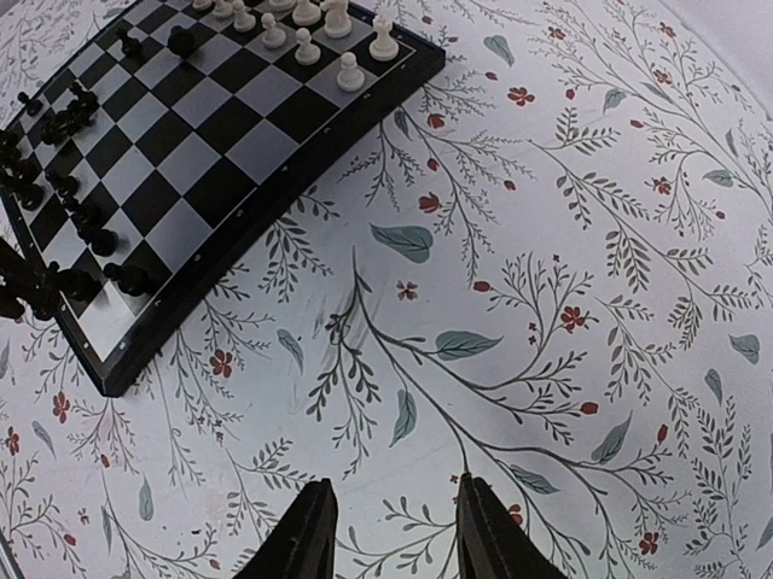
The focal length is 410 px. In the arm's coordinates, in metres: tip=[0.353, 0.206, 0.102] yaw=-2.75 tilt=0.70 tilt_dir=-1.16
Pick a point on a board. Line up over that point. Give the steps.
Board: at (199, 147)
Spot straight below the gripper: (397, 449)
Error right in the image ≈ -0.110 m
Error up in the image ≈ 0.161 m
Image right, in the arm's axes = (cos(yaw), sin(yaw)) = (cos(-2.75), sin(-2.75)) = (-0.924, -0.382)
Image up, in the arm's axes = (-sin(yaw), cos(yaw)) = (0.382, -0.924)
Move = error right × image right + error up × image up = -0.110 × (-0.924, -0.382) + 0.161 × (0.382, -0.924) = (0.163, -0.107) m
Goal = tip + move = (0.353, 0.206) + (0.163, -0.107) = (0.516, 0.099) m
Length of the move = √(0.163² + (-0.107)²) = 0.195 m
Lined up before moving (within 0.02 m)? 0.195 ≥ 0.02, so no
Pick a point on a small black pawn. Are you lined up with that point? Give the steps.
Small black pawn: at (103, 240)
Spot straight below the gripper: (397, 449)
Error right in the image ≈ -0.163 m
Error up in the image ≈ 0.105 m
Image right, in the arm's axes = (cos(yaw), sin(yaw)) = (cos(-2.75), sin(-2.75)) = (-0.924, -0.382)
Image up, in the arm's axes = (-sin(yaw), cos(yaw)) = (0.382, -0.924)
Move = error right × image right + error up × image up = -0.163 × (-0.924, -0.382) + 0.105 × (0.382, -0.924) = (0.191, -0.035) m
Goal = tip + move = (0.353, 0.206) + (0.191, -0.035) = (0.544, 0.171) m
Length of the move = √(0.191² + (-0.035)²) = 0.194 m
Lined up (within 0.02 m)? 0.194 ≥ 0.02, so no
